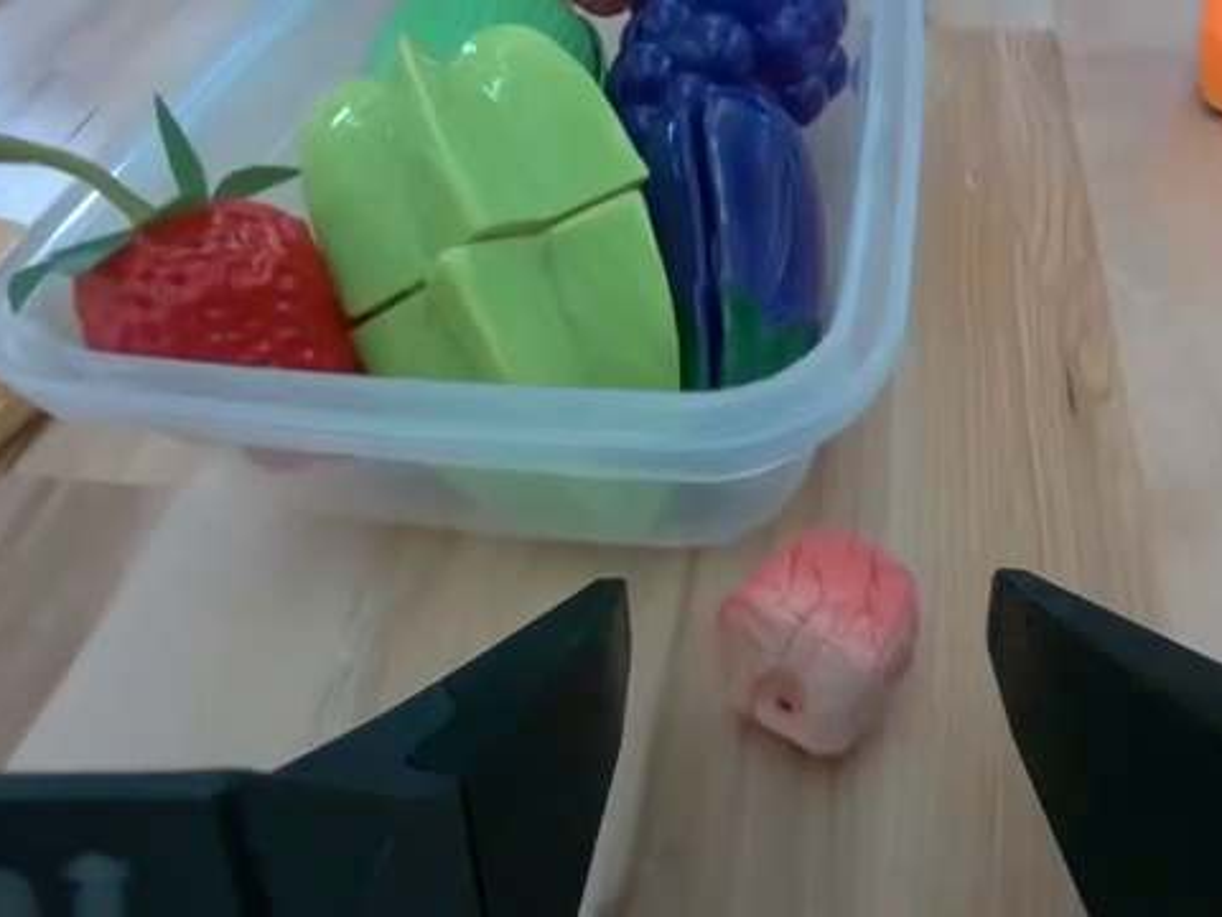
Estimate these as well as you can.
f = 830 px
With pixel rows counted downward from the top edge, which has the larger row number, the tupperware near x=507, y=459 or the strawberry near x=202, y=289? The tupperware
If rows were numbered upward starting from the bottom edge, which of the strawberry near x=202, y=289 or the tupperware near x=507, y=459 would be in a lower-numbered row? The tupperware
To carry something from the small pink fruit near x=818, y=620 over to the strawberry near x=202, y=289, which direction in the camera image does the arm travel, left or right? Left
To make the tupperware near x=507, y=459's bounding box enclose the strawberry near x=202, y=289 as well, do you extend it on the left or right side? Left
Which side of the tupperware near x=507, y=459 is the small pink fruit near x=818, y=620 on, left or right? Right
